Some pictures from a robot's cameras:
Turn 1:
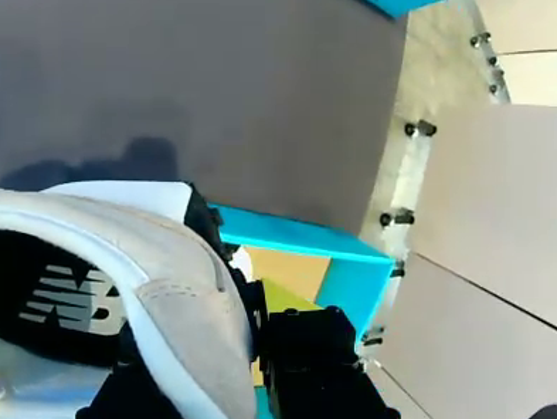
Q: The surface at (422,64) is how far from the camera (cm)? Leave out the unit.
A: 146.5
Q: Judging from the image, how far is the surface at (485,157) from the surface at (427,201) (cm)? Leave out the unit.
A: 41.7
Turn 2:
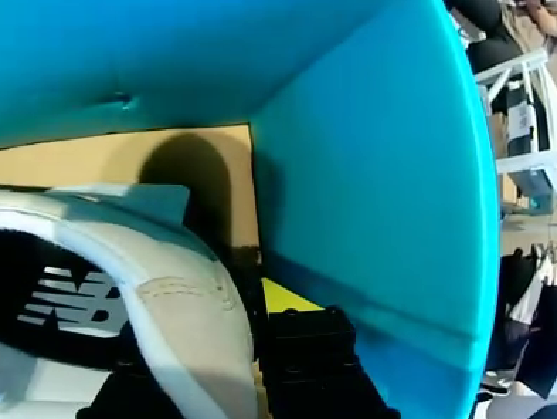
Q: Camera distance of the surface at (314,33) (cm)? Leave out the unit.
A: 7.3
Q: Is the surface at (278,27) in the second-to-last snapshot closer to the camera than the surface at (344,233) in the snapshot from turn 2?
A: Nope.
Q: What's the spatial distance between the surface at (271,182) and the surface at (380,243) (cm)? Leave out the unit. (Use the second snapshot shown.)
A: 8.0
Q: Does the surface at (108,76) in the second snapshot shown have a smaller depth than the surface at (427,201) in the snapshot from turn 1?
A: Yep.
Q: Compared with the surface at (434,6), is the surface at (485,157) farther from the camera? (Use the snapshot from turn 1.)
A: Nope.
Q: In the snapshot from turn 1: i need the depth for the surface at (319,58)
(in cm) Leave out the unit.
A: 41.7
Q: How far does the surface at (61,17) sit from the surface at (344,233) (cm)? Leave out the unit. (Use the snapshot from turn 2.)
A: 10.2
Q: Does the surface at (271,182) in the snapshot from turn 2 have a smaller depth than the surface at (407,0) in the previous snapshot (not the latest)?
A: Yep.
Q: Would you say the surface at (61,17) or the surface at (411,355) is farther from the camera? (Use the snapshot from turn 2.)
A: surface at (411,355)
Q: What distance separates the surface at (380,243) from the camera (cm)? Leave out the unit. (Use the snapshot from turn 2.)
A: 8.2
